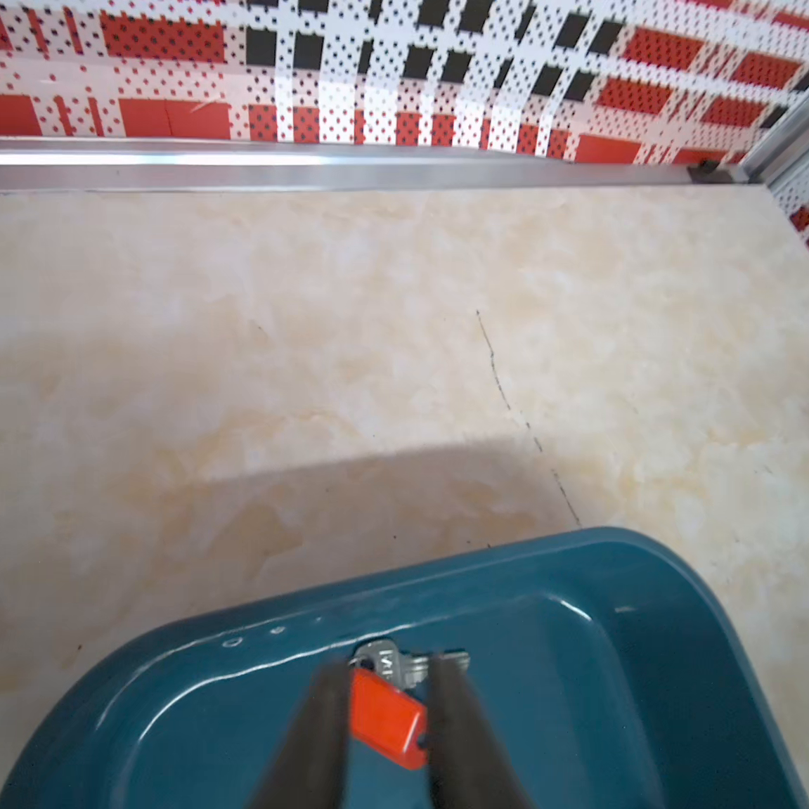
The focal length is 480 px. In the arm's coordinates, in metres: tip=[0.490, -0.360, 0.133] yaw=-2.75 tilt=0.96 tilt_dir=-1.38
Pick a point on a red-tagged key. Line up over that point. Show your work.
Red-tagged key: at (388, 718)
Going straight down, the gripper lands at: (306, 677)
Offset right in the picture: about 0.031 m
Offset up in the picture: about -0.014 m
Picture right, in the arm's axes = (cos(yaw), sin(yaw)) = (cos(-2.75), sin(-2.75)) = (-0.924, -0.382)
Picture up, in the arm's axes = (-sin(yaw), cos(yaw)) = (0.382, -0.924)
Move = offset right * picture right + offset up * picture up = 0.031 * (-0.924, -0.382) + (-0.014) * (0.382, -0.924) = (-0.034, 0.001) m
Target = tip + move = (0.490, -0.360) + (-0.034, 0.001) = (0.456, -0.359) m
Length of the move = sqrt((-0.034)^2 + 0.001^2) = 0.034 m
Lined up already (within 0.02 m)? 0.034 >= 0.02, so no
